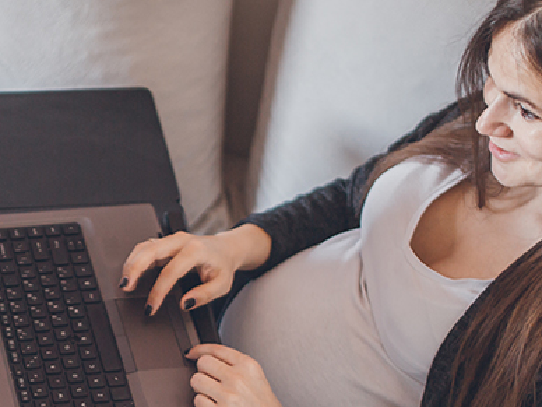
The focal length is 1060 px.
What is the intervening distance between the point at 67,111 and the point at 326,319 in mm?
406

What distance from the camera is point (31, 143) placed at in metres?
1.16

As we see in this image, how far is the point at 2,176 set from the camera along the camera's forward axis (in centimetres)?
110

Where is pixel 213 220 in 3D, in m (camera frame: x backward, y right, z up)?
(-1.41, -0.08, -0.02)

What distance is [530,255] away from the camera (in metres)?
0.87

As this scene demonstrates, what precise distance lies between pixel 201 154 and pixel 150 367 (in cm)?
52

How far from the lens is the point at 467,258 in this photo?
0.97m

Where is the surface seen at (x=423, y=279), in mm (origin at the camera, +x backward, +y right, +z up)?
(-935, 122, -63)

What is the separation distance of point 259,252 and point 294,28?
308 millimetres

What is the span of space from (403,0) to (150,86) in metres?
0.32

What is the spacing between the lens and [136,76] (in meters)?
1.26

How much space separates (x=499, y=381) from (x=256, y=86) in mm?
720

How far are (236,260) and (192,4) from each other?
359mm

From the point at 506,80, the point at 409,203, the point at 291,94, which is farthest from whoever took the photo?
the point at 291,94

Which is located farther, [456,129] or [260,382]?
[456,129]

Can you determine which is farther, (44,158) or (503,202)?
(44,158)

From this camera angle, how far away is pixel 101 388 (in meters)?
0.85

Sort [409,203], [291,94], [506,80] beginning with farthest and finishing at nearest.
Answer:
[291,94], [409,203], [506,80]

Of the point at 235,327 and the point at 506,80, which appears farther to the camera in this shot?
the point at 235,327

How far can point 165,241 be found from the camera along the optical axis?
955 millimetres

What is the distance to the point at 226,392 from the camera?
848 mm

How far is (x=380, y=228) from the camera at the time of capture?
39.2 inches

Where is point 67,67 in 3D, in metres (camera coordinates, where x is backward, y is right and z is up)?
(-1.24, -0.24, 0.16)
